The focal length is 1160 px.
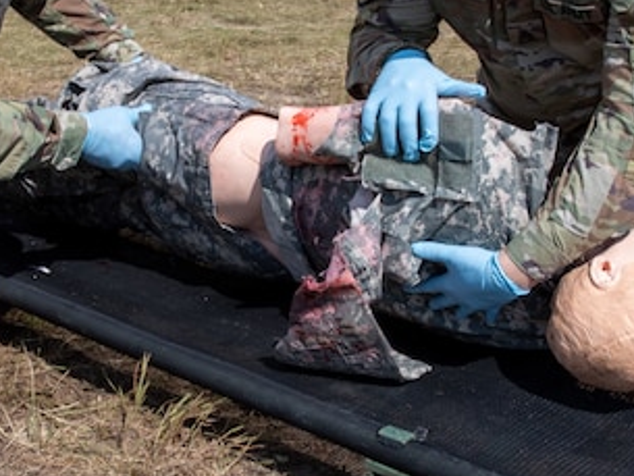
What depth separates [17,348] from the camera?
128 inches

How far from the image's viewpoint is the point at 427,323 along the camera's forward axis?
2704 mm

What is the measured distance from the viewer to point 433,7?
10.4 feet

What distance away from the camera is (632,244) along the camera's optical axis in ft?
8.01

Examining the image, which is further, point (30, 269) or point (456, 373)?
point (30, 269)

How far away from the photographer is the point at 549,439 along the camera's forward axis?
2.35m

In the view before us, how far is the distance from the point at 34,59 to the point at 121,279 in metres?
4.66

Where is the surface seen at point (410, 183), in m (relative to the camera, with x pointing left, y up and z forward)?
(-0.21, 0.12, 2.63)

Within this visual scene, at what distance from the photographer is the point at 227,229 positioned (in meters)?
3.02

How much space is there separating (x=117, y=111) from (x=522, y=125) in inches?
43.2

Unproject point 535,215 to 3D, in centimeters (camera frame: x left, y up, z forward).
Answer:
(-48, 5, 258)

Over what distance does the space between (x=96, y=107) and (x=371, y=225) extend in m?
1.01

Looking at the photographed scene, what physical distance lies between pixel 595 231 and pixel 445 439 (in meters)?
0.54

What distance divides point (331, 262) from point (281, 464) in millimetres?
500

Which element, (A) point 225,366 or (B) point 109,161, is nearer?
(A) point 225,366

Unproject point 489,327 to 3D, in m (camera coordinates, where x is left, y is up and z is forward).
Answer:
(-0.39, -0.20, 2.65)

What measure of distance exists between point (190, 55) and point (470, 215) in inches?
201

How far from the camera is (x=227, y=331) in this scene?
283cm

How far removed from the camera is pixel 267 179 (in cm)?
284

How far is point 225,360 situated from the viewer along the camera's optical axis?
263 centimetres
